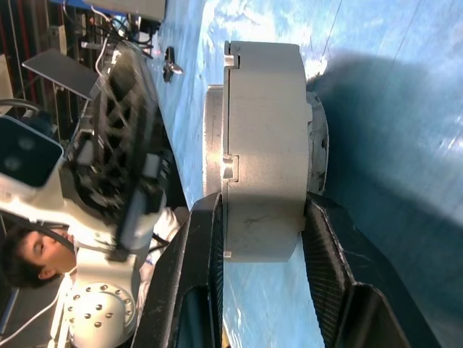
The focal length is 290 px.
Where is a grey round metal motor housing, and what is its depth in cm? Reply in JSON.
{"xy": [265, 128], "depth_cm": 8.4}
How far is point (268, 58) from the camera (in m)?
0.094
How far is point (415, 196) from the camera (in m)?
0.082
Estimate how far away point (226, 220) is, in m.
0.089
